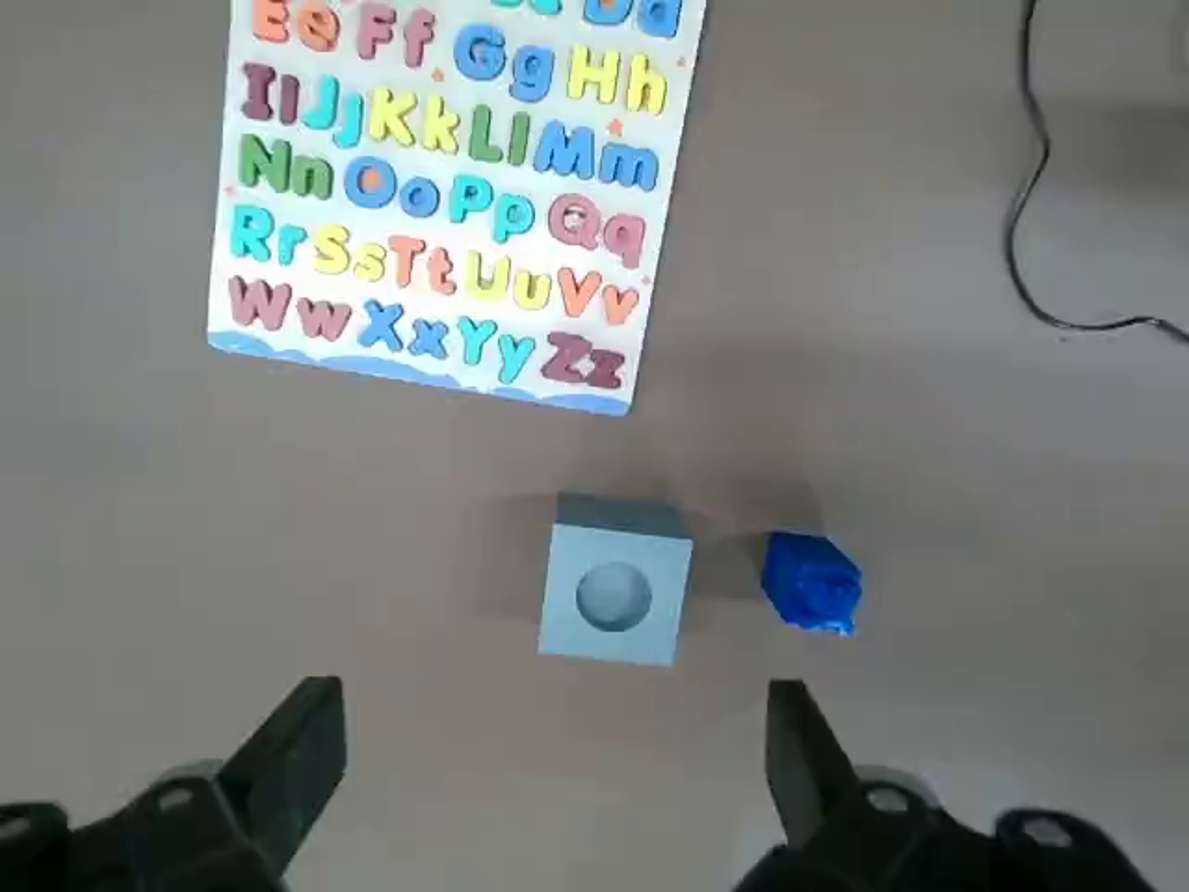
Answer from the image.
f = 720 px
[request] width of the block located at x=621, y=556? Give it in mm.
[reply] ~89 mm
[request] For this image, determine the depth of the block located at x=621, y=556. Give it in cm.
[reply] ~46.4 cm
